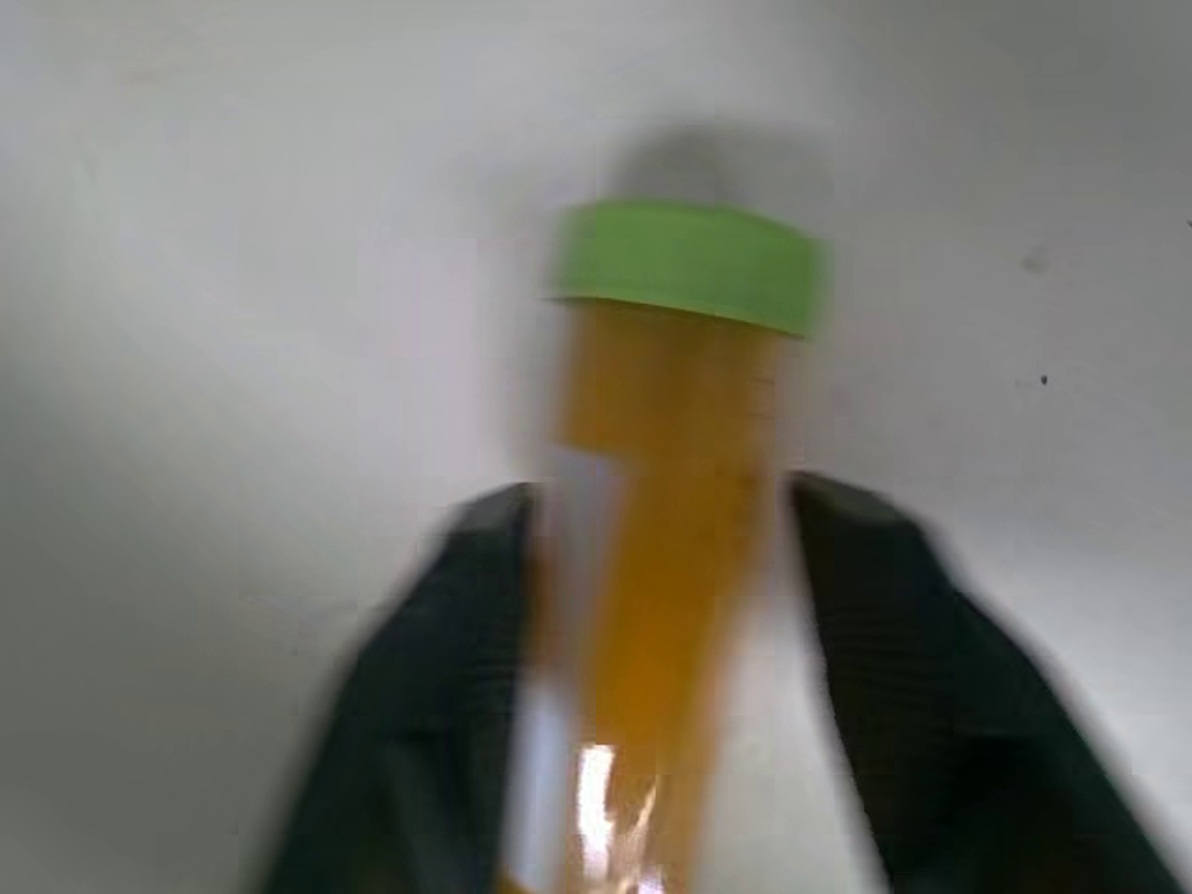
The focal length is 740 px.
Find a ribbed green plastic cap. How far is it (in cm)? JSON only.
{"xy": [701, 259], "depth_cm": 8.5}
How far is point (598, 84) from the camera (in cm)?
11.3
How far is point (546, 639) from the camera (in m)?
0.097
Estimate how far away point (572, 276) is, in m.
0.097
